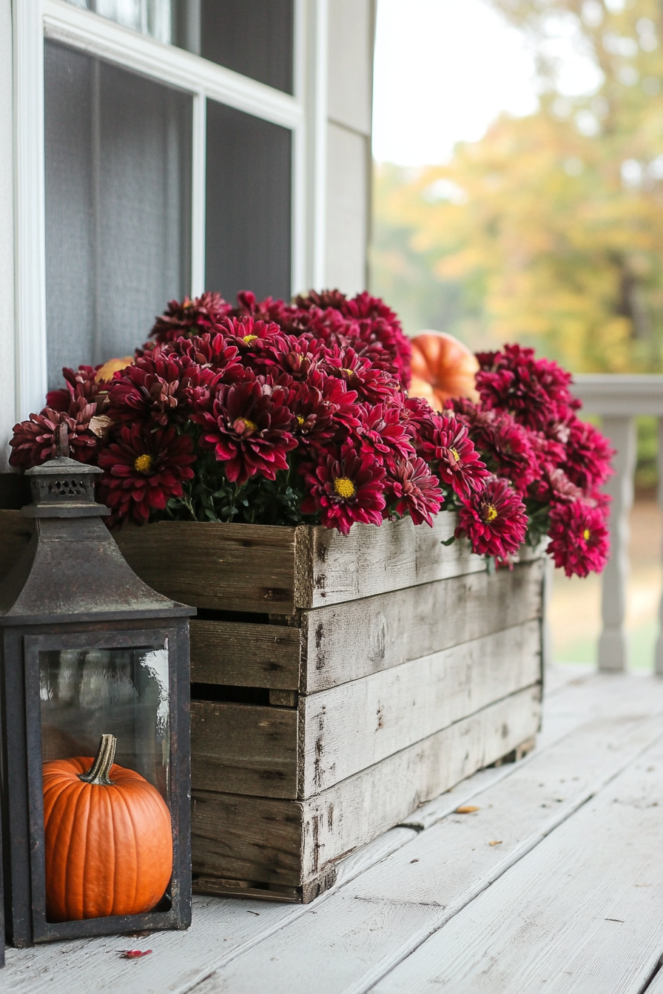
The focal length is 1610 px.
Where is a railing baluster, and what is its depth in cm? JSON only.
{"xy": [618, 545], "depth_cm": 463.1}
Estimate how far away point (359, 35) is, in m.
4.389
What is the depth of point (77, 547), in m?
2.572
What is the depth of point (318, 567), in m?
2.683
